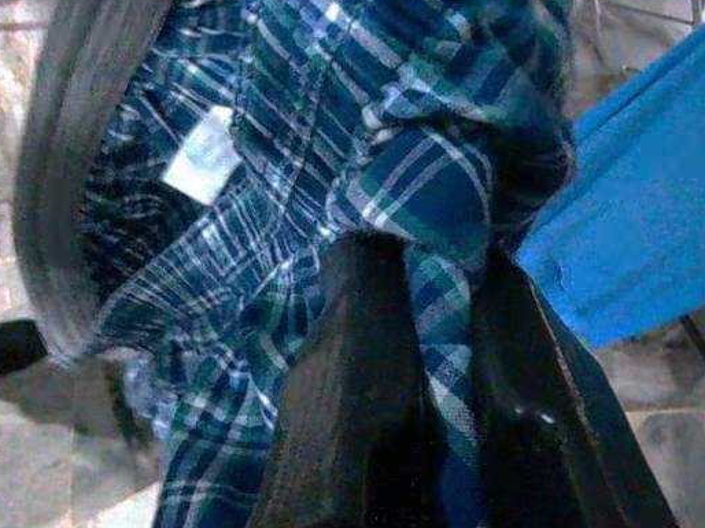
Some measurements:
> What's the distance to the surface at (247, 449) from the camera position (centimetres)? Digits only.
11.3
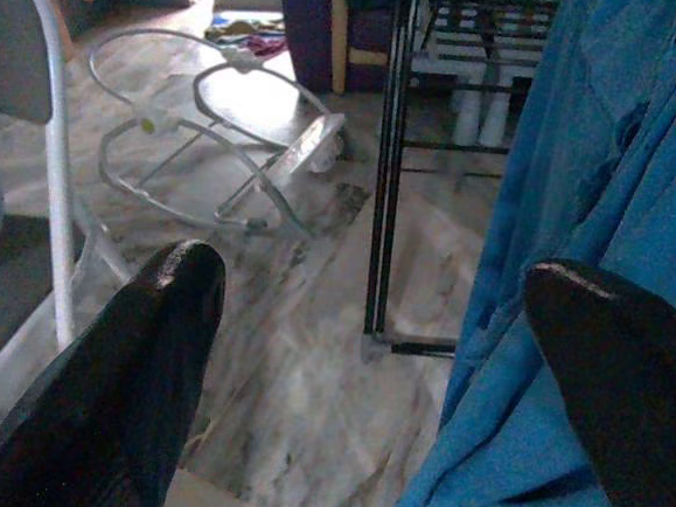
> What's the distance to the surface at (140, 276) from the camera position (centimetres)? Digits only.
7.9
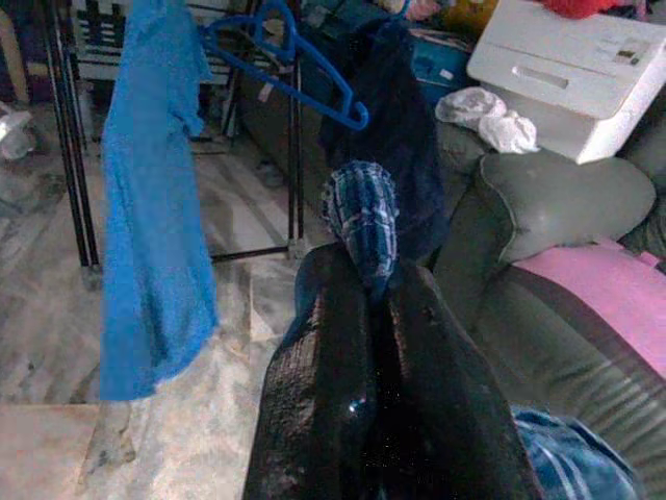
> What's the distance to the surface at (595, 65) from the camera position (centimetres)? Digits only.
87.4
